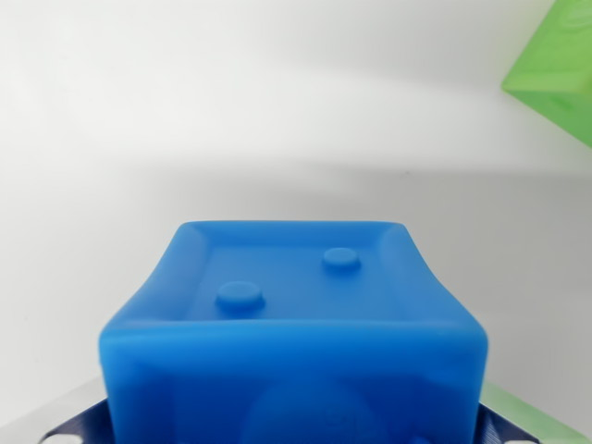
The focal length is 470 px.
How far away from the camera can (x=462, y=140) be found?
6.91 inches

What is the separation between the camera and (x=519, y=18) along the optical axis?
0.535 feet

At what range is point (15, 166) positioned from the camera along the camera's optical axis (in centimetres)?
17.9

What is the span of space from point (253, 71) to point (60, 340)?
0.138 meters

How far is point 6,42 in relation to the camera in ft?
0.547

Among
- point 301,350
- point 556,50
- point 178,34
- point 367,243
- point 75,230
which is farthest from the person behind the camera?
point 75,230

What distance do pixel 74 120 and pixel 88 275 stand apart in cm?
6.2

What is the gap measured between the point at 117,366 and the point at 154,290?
1.4 centimetres

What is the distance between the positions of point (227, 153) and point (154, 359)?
118mm

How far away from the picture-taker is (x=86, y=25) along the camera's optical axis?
165 mm

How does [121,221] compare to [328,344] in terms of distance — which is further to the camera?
[121,221]

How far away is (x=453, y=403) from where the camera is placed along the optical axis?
0.075 meters

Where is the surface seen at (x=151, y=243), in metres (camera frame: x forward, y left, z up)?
(0.188, 0.061, -0.008)

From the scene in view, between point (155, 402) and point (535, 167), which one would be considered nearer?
point (155, 402)

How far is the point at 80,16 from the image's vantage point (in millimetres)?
164

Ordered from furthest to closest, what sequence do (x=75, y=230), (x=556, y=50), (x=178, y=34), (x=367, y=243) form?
1. (x=75, y=230)
2. (x=178, y=34)
3. (x=556, y=50)
4. (x=367, y=243)

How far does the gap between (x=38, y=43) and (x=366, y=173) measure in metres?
0.127

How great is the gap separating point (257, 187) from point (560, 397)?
0.160 meters

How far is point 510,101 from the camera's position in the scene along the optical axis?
171mm

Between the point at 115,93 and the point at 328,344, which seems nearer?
the point at 328,344

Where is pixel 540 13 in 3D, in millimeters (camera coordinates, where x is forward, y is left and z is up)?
(162, -82, 72)

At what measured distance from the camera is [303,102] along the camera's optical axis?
17.2 centimetres

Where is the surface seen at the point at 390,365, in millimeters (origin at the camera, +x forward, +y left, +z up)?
(70, -13, -21)
